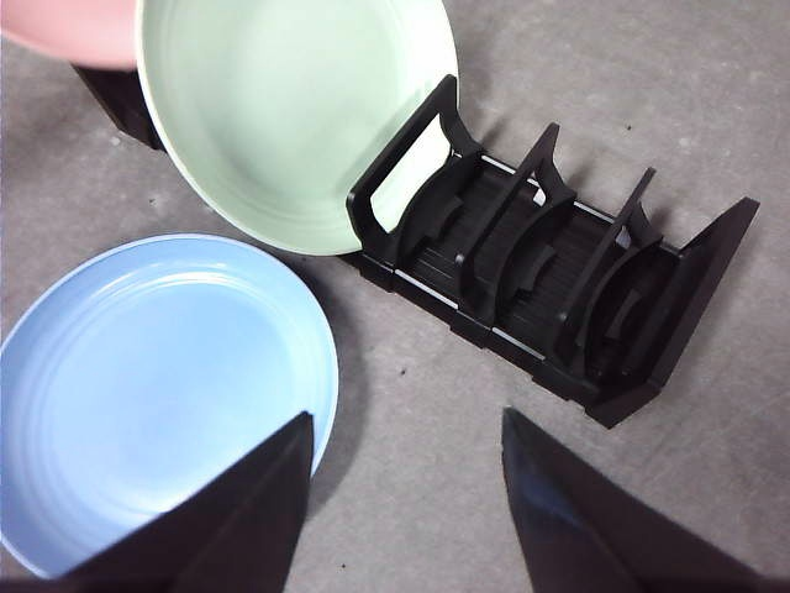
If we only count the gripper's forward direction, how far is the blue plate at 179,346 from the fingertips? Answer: 8.0 inches
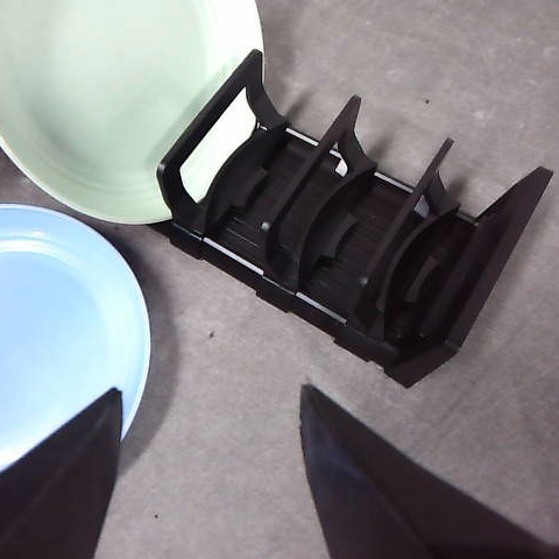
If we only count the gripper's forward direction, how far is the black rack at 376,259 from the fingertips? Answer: 5.6 inches
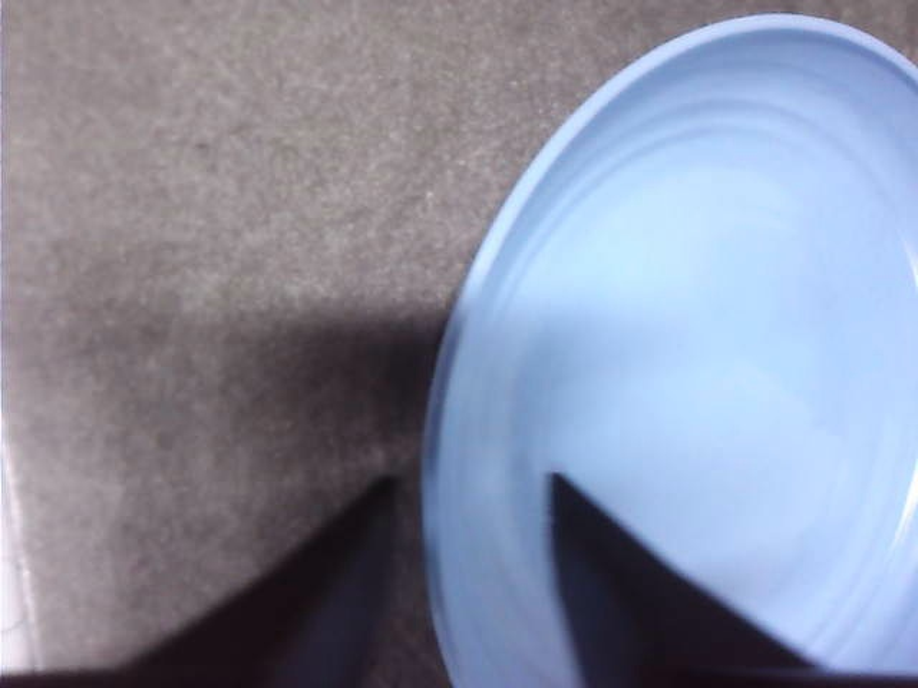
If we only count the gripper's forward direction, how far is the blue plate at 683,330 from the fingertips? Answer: 2.0 inches
